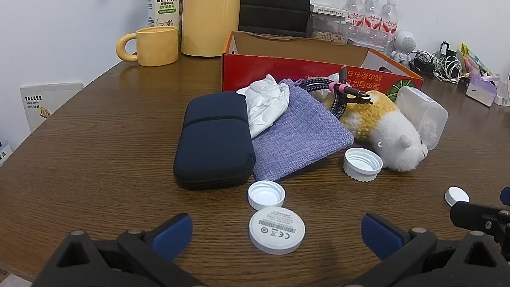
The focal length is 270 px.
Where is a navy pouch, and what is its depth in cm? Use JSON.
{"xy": [214, 153], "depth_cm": 22.1}
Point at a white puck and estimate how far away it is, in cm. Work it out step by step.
Position in the image: (275, 229)
Edges: (249, 230), (305, 230)
Span in pixels = 305 - 249 = 56 px
Real span ~ 4.0 cm
Distance from the camera = focal length * real span / span in pixels = 270 * 4.0 / 56 = 19.3 cm
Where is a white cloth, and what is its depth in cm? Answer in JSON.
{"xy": [265, 97], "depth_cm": 30.8}
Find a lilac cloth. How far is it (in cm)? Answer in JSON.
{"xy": [307, 134], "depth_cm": 26.2}
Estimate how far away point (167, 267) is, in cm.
7.0
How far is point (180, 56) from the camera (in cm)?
57.4
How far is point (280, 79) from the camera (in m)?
0.37
